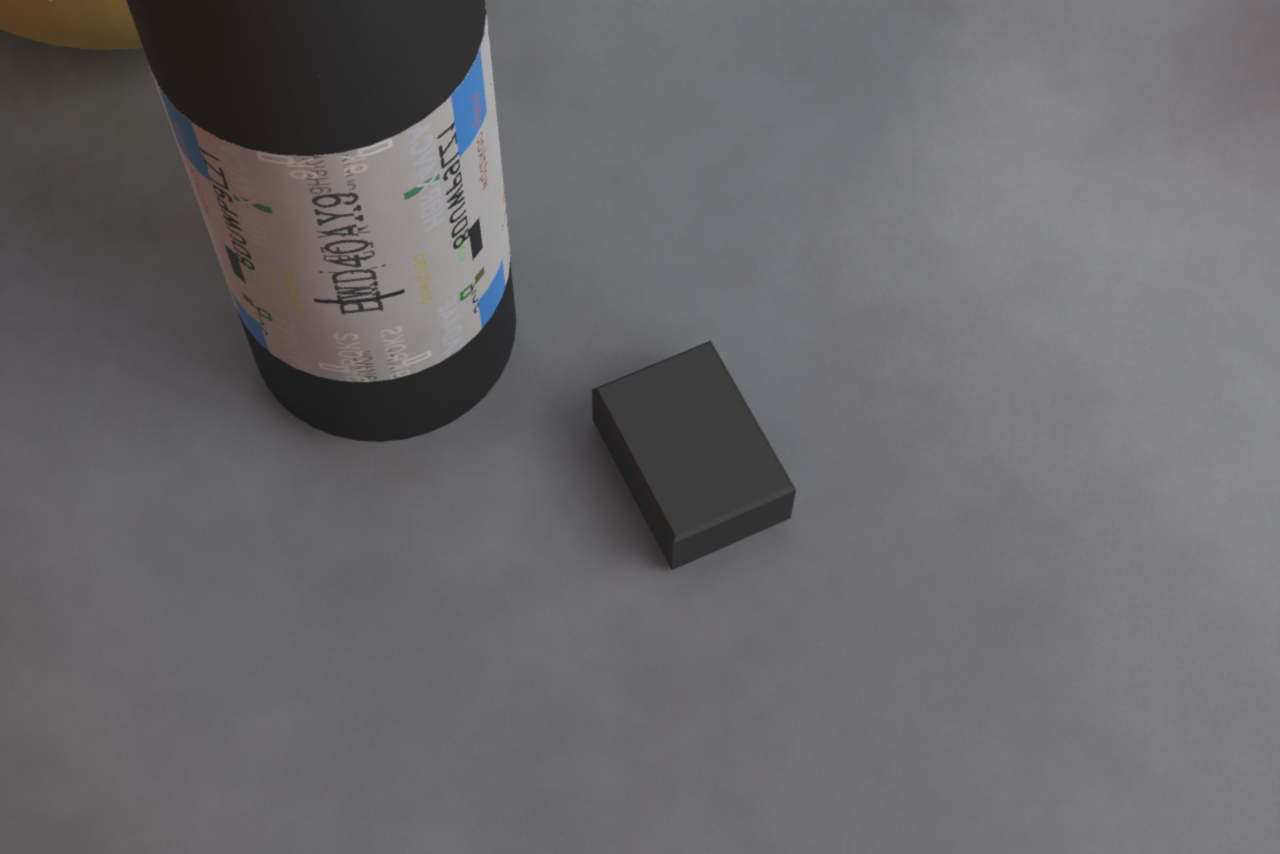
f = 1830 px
In the actual world, the surface at x=352, y=74 is how far from the block at x=692, y=454? (Unit: cm) Just the number. -> 18.2
Q: distance between the surface at x=459, y=108 and the surface at x=480, y=213? (Unit: cm) Just the number. -> 5.2
How far is the block at x=692, y=454 from me, looking through this camera? (Unit: cm) Just the number. -> 56.2
Which one is closer up, the surface at x=305, y=311 or the surface at x=352, y=74? -> surface at x=352, y=74
Which has the larger distance to the camera, the surface at x=480, y=213 or the surface at x=218, y=293? -> surface at x=218, y=293
Taking depth into account, what's the distance between the surface at x=561, y=534 and the surface at x=305, y=311? (Unit: cm) Just the number. -> 11.1
How far does the surface at x=561, y=534 lie from the point of view of this shot? (Unit: cm) Just the number. -> 57.5
